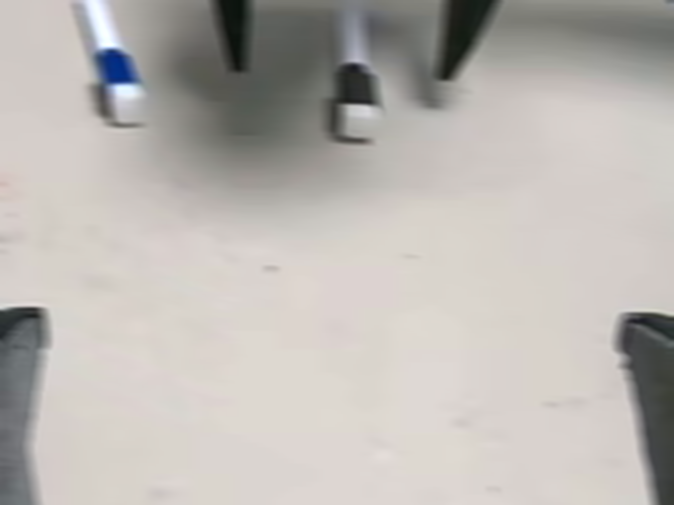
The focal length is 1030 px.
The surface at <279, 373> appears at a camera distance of 233 mm.
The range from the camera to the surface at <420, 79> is 364 mm.
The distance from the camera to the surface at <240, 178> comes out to 302 mm.
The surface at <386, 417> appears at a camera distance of 224 mm.
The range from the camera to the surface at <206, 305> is 252 mm.
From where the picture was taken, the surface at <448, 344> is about 246 mm away.
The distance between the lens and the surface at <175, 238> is 275 mm.
